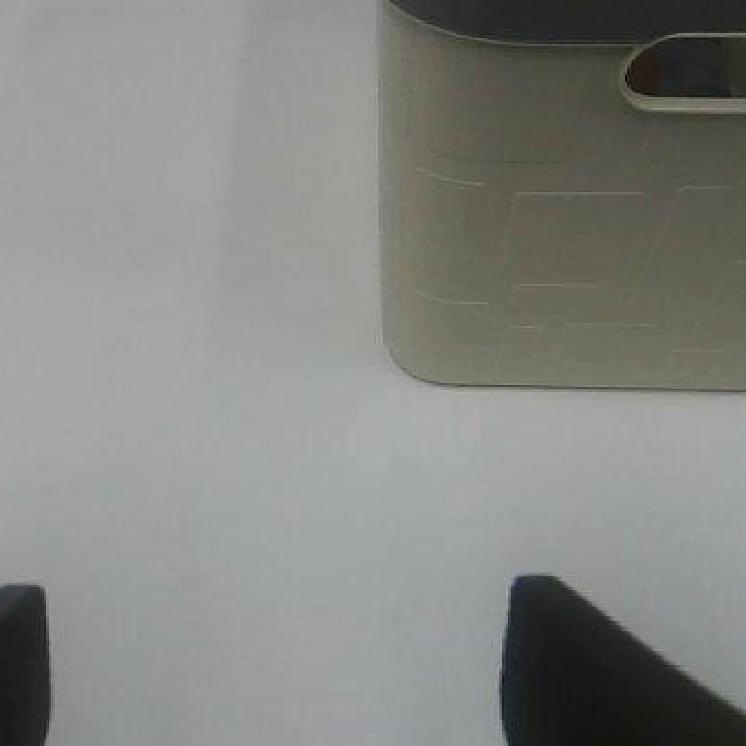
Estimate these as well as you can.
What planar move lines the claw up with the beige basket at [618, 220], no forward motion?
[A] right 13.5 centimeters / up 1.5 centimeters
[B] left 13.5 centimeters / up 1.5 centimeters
[A]
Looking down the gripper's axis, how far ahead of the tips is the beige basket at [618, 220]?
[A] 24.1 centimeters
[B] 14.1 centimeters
[A]
